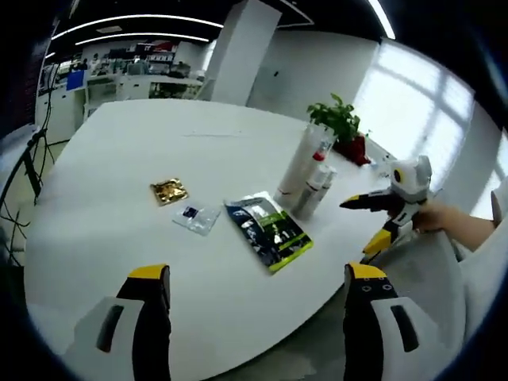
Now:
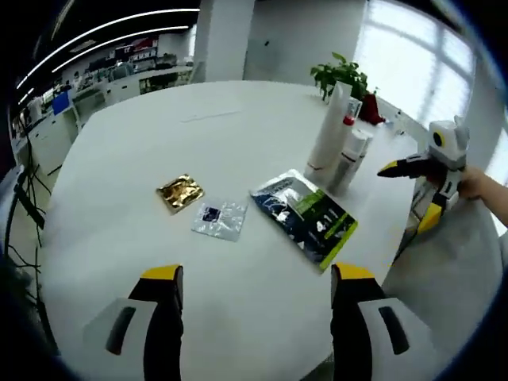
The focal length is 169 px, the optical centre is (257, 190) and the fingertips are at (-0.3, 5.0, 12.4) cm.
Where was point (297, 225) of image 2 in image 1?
[257, 234]
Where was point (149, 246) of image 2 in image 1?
[135, 226]
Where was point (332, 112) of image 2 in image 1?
[302, 147]
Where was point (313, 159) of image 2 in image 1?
[282, 185]
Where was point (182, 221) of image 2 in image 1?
[166, 212]
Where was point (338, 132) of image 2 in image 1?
[307, 164]
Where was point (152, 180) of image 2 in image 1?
[147, 177]
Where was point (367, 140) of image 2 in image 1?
[330, 174]
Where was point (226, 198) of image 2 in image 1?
[205, 203]
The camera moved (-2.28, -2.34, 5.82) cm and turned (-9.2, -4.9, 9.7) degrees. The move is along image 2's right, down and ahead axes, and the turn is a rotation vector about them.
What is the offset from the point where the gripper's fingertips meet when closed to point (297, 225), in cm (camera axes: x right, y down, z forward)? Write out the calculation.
In image 1: (257, 234)
Lens distortion: small
Without the rotation = (257, 234) rotated by (9.2, 4.9, -9.7) degrees = (276, 204)
Parallax in x = 276 - 297 = -21 px
Pixels from centre = 276 - 257 = 19 px
Depth = (focal length · move right - pixels from centre · move ahead) / parallax = (169 · (-2.28) - 19 · 5.82) / (-21) = (-385.32 - 110.58) / (-21) = -495.9 / (-21) = 23.6 cm
Right of the camera ≈ 5.7 cm
Down from the camera ≈ 5.1 cm
From the fingertips = (right, down, depth) - fingertips = (5.7, 5.1, 23.6) - (-0.3, 5.0, 12.4) = (6.0, 0.1, 11.2) cm
Between the fingers? no
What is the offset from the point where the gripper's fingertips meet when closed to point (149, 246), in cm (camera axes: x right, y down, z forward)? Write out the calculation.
In image 1: (135, 226)
Lens distortion: too large to triangulate
Depth ≈ 17.8 cm
Right of the camera ≈ -14.1 cm
Down from the camera ≈ 7.3 cm
From the fingertips = (right, down, depth) - fingertips = (-14.1, 7.3, 17.8) - (-0.3, 5.0, 12.4) = (-13.8, 2.3, 5.4) cm
Between the fingers? no
